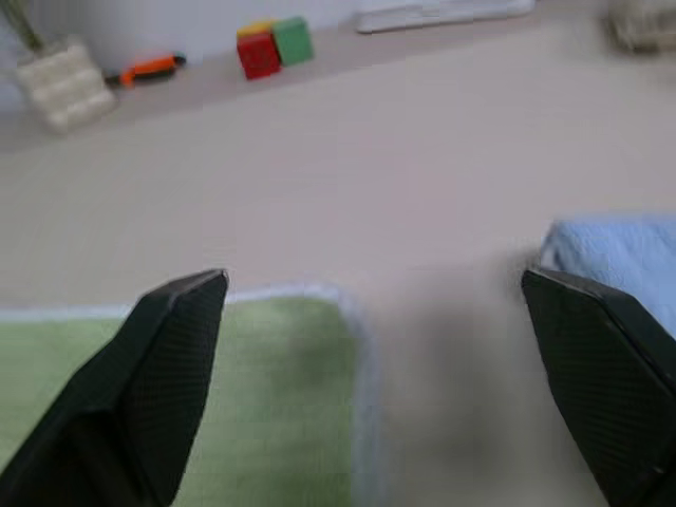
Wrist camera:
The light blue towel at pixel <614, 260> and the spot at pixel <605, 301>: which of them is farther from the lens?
light blue towel at pixel <614, 260>
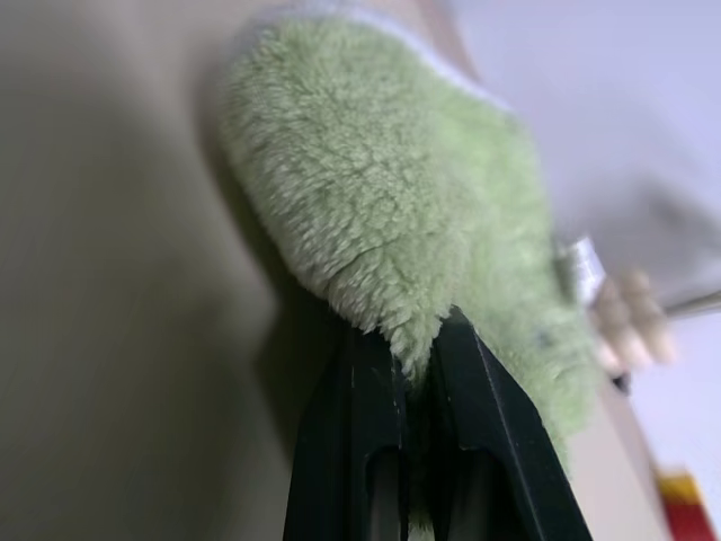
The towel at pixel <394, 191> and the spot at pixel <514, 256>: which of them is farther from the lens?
spot at pixel <514, 256>
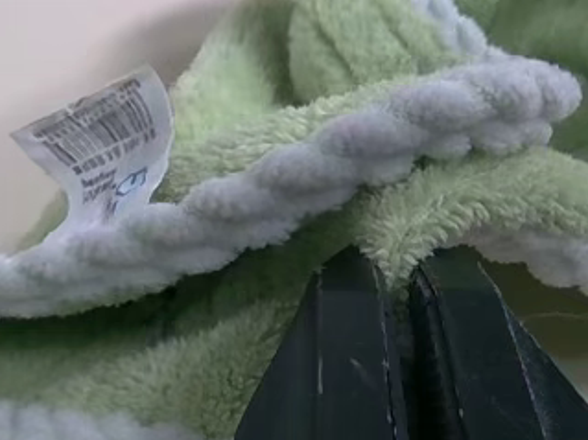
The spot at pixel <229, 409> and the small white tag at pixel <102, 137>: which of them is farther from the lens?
small white tag at pixel <102, 137>
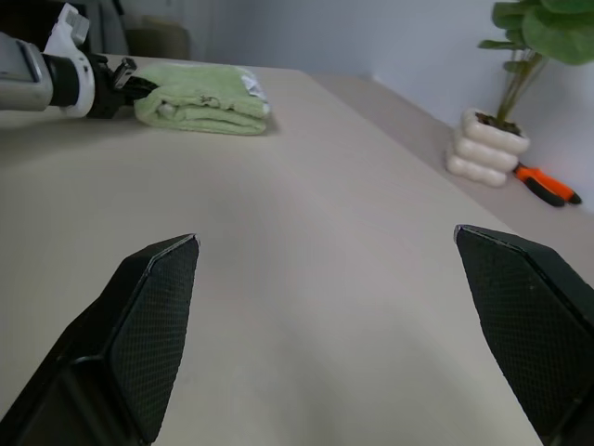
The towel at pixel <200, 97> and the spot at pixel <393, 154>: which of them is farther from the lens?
spot at pixel <393, 154>
